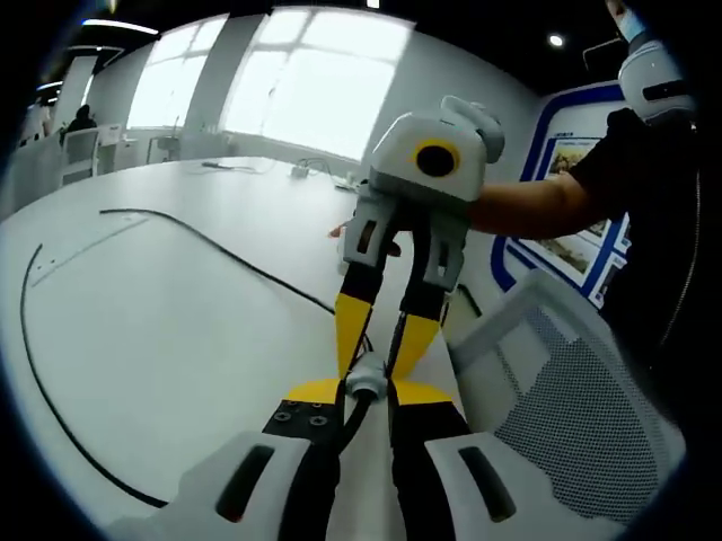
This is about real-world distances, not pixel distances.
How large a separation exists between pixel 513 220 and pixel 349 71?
2490 millimetres

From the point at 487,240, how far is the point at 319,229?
2.290 meters

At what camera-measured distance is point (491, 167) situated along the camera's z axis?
6.523 feet

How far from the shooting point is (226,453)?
4.3 centimetres

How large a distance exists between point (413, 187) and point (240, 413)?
209 mm

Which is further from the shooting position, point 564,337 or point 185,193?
point 185,193

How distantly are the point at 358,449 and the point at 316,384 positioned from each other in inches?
3.90

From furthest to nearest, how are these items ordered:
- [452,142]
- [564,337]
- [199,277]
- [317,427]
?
1. [199,277]
2. [564,337]
3. [452,142]
4. [317,427]

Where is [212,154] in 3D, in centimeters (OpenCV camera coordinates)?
(-174.6, -135.1, 208.1)

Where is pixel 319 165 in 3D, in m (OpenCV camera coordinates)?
(-0.459, -1.088, 2.208)

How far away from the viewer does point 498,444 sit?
0.157 feet

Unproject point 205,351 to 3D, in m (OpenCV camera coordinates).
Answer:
(-0.145, 0.071, 0.175)

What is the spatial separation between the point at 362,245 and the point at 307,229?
0.400 metres

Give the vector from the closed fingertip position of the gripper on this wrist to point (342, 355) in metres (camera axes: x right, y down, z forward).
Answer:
(-0.016, -0.012, 0.012)

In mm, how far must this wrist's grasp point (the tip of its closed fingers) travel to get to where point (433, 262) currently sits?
85

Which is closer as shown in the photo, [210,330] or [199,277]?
[210,330]

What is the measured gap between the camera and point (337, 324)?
0.132m

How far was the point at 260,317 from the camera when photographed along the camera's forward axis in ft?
0.791

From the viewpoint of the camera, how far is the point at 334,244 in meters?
0.496

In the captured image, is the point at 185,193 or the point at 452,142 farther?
the point at 185,193

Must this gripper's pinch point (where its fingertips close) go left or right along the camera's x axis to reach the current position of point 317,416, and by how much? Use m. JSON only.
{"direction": "left", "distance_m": 0.021}

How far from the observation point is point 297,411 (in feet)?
0.244

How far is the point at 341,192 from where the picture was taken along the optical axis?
3.657 ft

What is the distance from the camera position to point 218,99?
1.811 m

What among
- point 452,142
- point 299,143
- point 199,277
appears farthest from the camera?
point 299,143

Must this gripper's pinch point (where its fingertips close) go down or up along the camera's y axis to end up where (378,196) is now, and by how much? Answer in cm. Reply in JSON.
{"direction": "up", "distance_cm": 11.4}

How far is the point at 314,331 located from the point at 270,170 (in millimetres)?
1165
